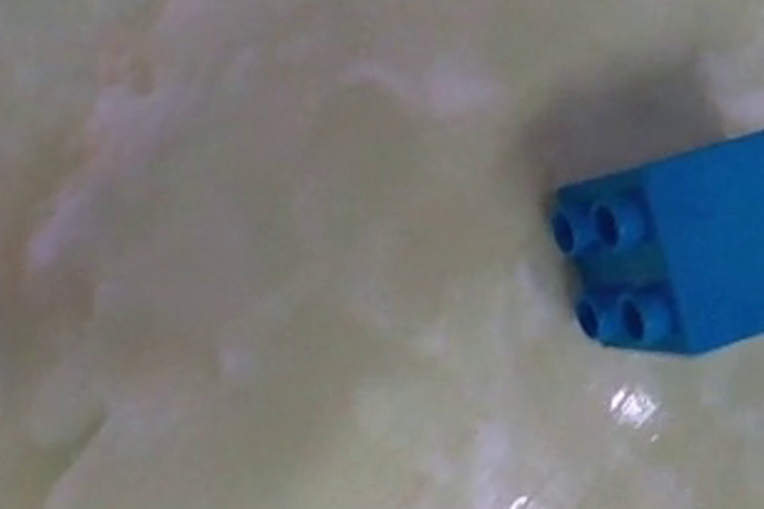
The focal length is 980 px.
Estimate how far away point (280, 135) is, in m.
0.174
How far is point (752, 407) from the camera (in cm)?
19.3
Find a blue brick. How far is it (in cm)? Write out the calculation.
Location: (715, 245)
Edges: (691, 153), (743, 338)
Apparent size = √((743 - 691)² + (338 - 153)²) = 192 px
True size ≈ 3.1 cm
Depth = focal length · true size / apparent size = 980 · 3.1 / 192 = 15.8 cm
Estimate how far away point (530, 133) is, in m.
0.183
